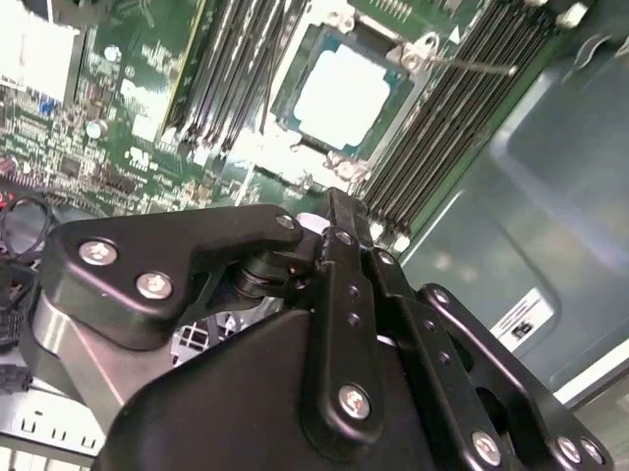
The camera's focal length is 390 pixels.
Query: What's the length of the vector from the cpu at column 344, row 93 to point column 111, row 129? Answer in a sentence.
Result: The 3D distance between the cpu at column 344, row 93 and point column 111, row 129 comes to 14 cm.
Query: Report the depth value at the cpu at column 344, row 93. Answer in a sentence.
Result: From where the picture was taken, the cpu at column 344, row 93 is about 21 cm away.
Query: How far is point column 571, row 350 from where the picture was taken? Answer in a sentence.
Result: Point column 571, row 350 has a depth from the camera of 13 cm.
Query: Are the camera and point column 111, row 129 separated by more than 39 cm?
Result: no
Query: Distance between point column 248, row 112 and point column 214, row 83 please
Answer in a sentence.
Result: The real-world distance between point column 248, row 112 and point column 214, row 83 is approximately 2 cm.
Query: i need the depth for point column 225, row 177
Answer in a sentence.
Result: The estimated depth of point column 225, row 177 from the camera is 25 cm.
Query: Camera-to-point column 514, row 162 range? Answer in a sentence.
Result: Point column 514, row 162 sits 21 cm from the camera.
Query: Estimate the distance from the camera to point column 214, row 83. Answer in a sentence.
Result: From the lens, point column 214, row 83 is about 21 cm away.
